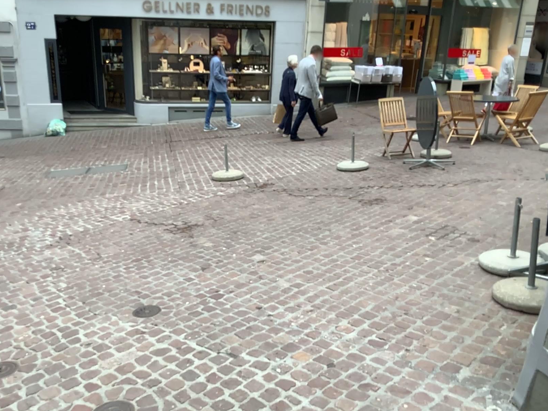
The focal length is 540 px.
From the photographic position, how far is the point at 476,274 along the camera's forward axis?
394cm

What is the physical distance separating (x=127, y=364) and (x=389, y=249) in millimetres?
2442

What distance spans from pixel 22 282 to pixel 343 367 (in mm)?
2742

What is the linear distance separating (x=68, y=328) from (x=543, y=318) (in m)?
2.66

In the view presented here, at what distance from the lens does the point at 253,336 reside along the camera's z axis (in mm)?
3161

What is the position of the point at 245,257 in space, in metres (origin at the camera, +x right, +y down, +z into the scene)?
(-0.24, 0.43, 4.49)

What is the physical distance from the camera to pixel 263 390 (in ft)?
8.61

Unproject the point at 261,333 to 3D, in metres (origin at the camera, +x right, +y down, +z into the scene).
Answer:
(-0.08, 0.76, 3.19)

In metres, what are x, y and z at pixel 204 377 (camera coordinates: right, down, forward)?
(-0.36, 0.88, 2.76)

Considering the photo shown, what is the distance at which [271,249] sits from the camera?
15.3ft

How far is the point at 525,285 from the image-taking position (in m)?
3.50

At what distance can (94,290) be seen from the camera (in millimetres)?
3957

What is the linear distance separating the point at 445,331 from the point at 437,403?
2.40ft

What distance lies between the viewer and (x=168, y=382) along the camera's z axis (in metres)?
2.73

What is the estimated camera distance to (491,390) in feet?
8.39

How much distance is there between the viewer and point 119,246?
4916 mm
